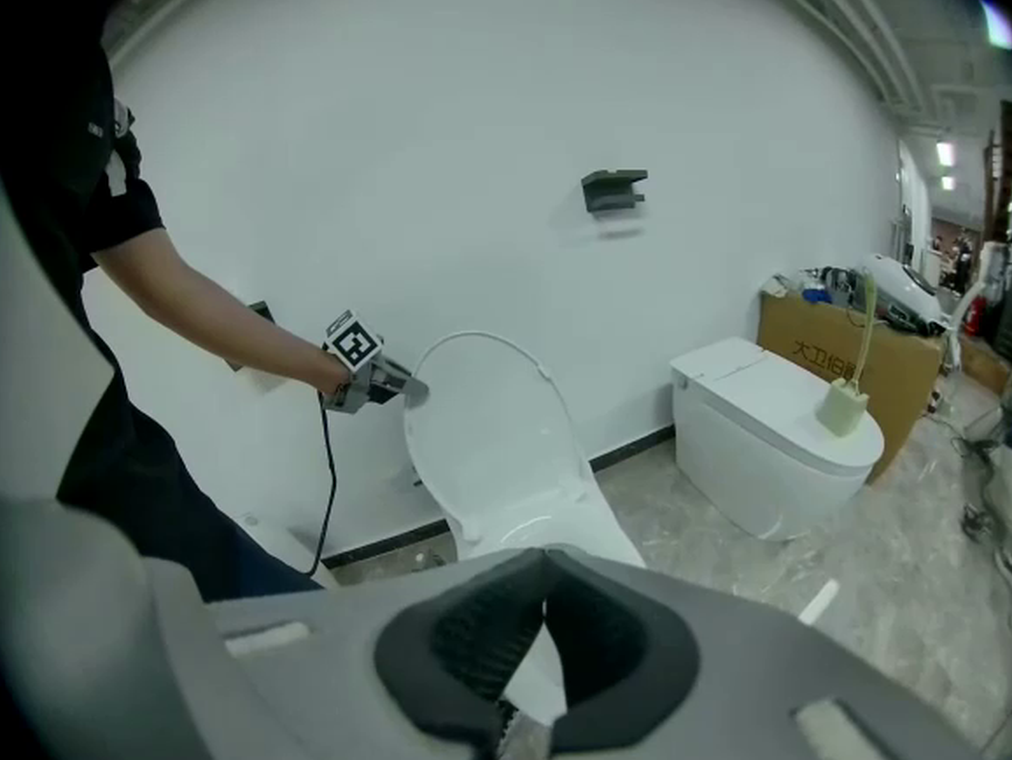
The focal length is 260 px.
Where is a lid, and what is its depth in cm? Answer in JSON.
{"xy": [482, 435], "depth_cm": 57.9}
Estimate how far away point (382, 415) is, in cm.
78.6
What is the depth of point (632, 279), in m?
0.81
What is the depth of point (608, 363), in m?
0.95
